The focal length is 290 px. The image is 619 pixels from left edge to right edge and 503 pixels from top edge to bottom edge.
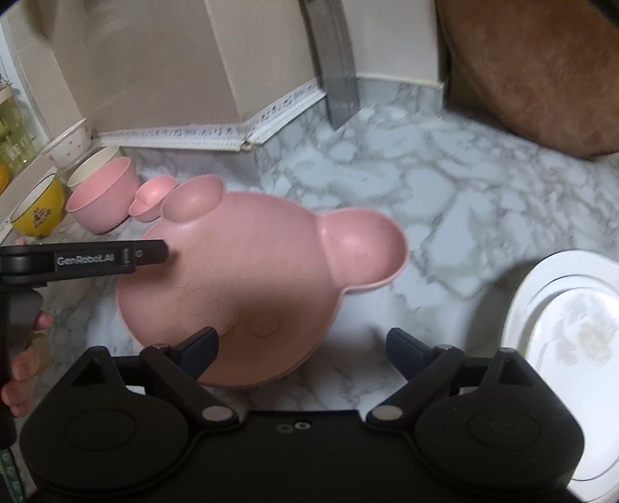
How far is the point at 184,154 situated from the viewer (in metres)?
0.317

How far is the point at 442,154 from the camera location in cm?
30.0

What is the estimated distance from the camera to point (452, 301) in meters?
0.187

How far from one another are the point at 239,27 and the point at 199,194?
0.176 meters

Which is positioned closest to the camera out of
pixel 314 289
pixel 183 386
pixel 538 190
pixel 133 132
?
pixel 183 386

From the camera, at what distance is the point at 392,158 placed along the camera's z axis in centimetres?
30.6

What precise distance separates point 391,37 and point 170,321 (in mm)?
440

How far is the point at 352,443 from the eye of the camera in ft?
0.159

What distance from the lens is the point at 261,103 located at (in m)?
0.265

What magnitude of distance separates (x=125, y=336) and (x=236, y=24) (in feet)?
0.985

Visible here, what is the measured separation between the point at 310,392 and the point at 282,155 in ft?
0.809

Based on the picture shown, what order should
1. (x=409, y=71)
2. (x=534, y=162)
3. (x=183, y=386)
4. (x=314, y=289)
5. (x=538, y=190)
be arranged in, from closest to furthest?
(x=183, y=386)
(x=314, y=289)
(x=538, y=190)
(x=534, y=162)
(x=409, y=71)

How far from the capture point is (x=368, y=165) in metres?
0.304

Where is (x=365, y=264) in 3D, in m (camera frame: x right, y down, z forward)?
(0.044, 0.001, 0.204)

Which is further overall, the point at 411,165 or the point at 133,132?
the point at 133,132

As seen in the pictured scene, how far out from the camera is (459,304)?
18.5 cm

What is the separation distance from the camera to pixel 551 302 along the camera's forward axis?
0.142 meters

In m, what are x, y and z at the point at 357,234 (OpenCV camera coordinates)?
(0.039, -0.021, 0.212)

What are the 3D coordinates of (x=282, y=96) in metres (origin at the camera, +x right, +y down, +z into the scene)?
(-0.025, -0.191, 0.290)

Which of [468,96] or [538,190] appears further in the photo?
[468,96]

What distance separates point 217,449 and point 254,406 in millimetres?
133

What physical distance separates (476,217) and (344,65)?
27.5 centimetres

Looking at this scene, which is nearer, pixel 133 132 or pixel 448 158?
pixel 448 158
